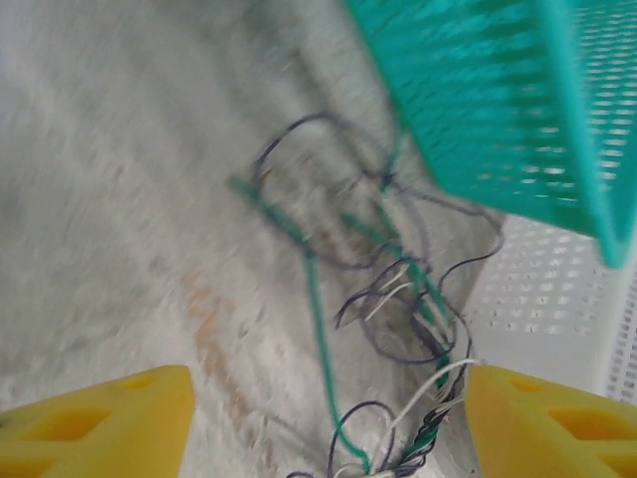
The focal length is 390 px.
### If the white basket at (551, 316) were pushed to the right in the image, would it end up nearer the photo's centre?
No.

### If a crop mistakenly cut the part of the teal basket at (514, 92) out of the photo, which half was removed, right or left?
Right.

